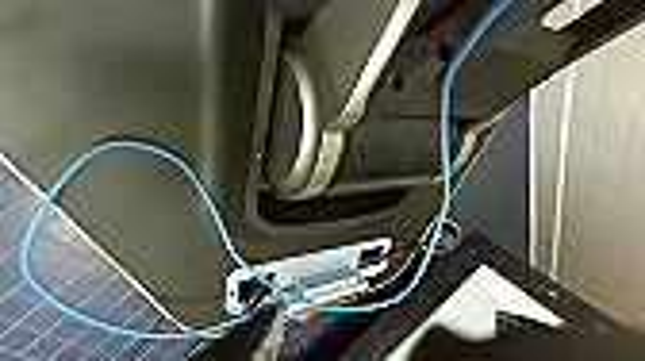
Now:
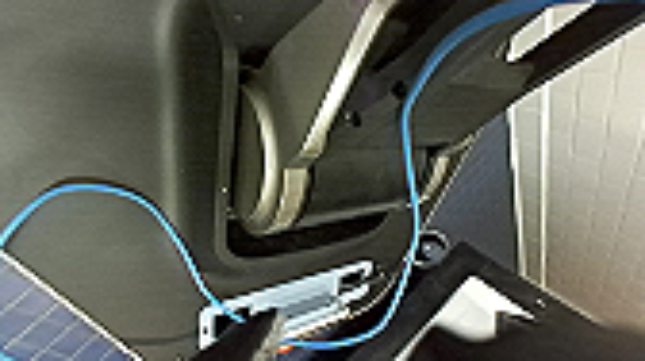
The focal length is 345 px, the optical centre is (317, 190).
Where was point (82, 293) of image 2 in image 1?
[122, 249]
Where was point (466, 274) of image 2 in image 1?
[478, 263]
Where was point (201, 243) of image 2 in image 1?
[233, 206]
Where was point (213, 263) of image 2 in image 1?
[243, 227]
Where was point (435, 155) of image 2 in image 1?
[466, 129]
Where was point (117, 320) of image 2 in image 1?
[152, 278]
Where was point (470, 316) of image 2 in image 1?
[479, 305]
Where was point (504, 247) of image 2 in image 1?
[516, 240]
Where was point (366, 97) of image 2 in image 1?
[410, 61]
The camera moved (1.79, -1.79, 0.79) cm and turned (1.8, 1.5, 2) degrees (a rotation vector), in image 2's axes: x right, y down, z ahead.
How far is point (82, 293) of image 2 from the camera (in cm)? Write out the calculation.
Same point in image 1: (122, 249)
Lens distortion: small
Without the rotation = (122, 249) rotated by (-1.8, -1.5, -2) degrees = (111, 268)
Parallax in x = 111 - 82 = 29 px
Pixels from centre = 111 - 317 = -206 px
Depth = (focal length × move right - pixels from centre × move ahead) / parallax = (345 × 1.79 - (-206) × 0.79) / 29 = (617.55 - (-162.74)) / 29 = 780.29 / 29 = 26.9 cm
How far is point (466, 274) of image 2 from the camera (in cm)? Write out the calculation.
Same point in image 1: (478, 263)
Lens distortion: small
Without the rotation = (478, 263) rotated by (-1.8, -1.5, -2) degrees = (471, 268)
Parallax in y = 268 - 274 = -6 px, too small to triangulate
Depth by eye ≈ 95.9 cm
